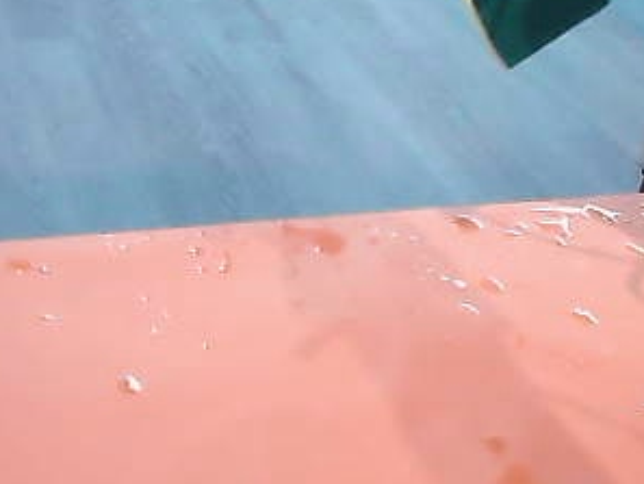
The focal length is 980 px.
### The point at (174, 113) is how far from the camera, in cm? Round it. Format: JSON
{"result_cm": 220}

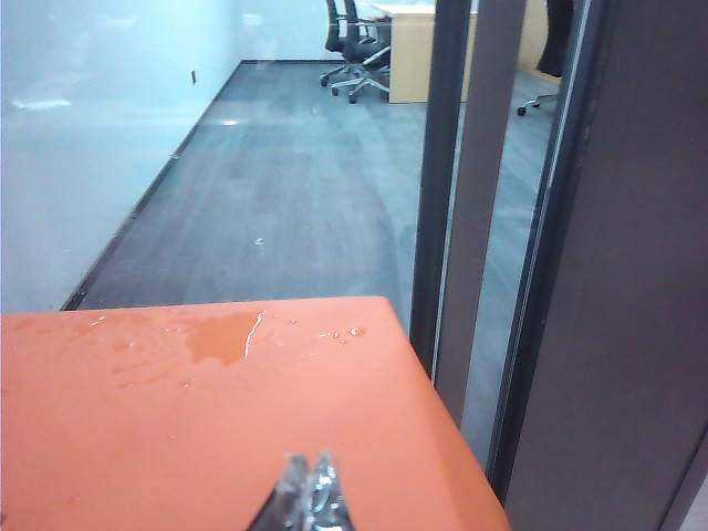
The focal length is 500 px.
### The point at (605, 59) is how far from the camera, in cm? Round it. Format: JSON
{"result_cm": 43}

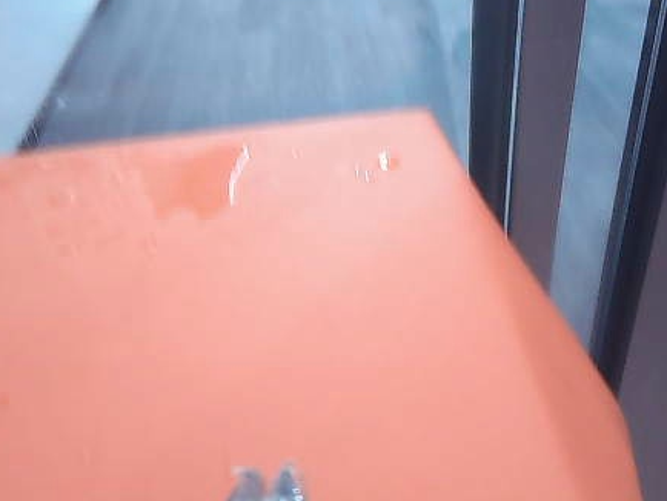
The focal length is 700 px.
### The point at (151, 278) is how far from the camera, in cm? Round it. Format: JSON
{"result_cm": 39}

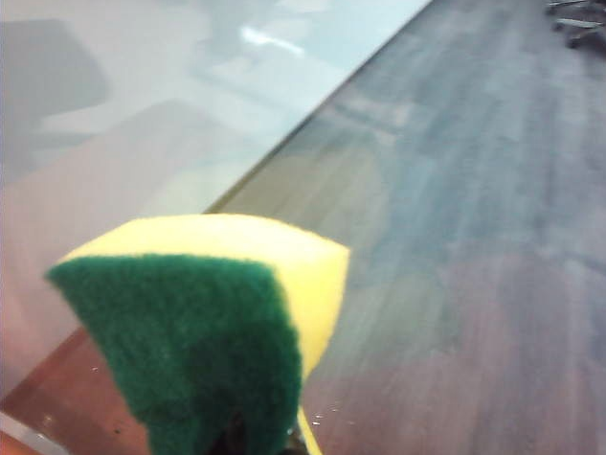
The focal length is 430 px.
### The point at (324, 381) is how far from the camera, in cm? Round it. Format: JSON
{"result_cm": 118}

